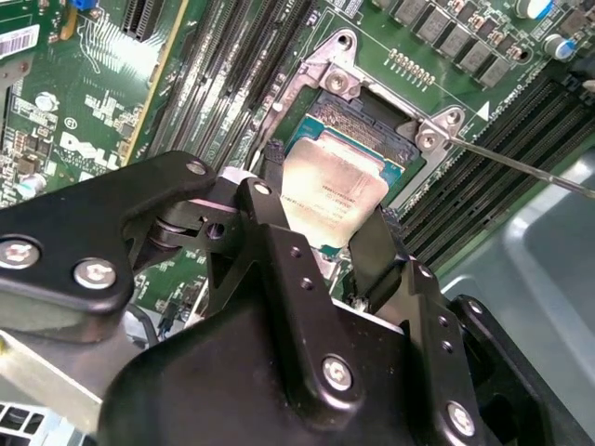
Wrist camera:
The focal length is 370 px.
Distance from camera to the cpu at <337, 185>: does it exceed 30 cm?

no

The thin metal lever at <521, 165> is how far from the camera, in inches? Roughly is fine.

5

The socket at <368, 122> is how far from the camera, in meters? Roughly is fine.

0.15

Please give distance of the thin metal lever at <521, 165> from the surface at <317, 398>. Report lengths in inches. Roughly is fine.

4

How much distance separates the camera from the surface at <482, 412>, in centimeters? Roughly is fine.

9

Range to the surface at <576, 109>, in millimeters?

147

